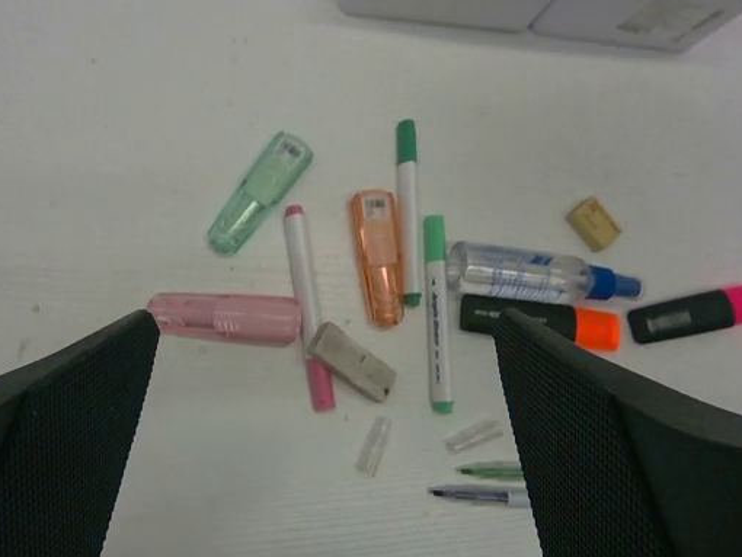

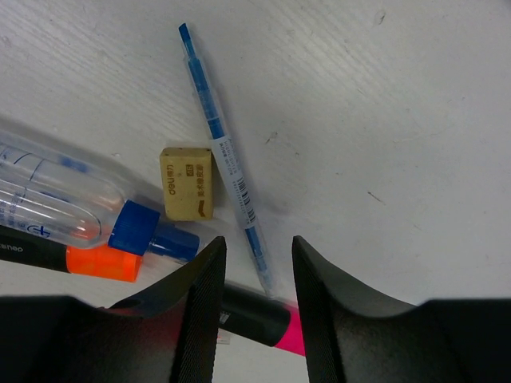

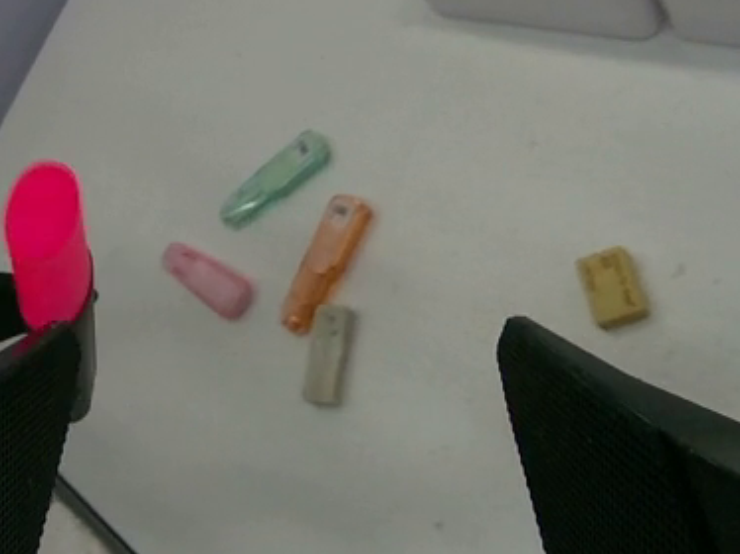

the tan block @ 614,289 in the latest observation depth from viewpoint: 35cm
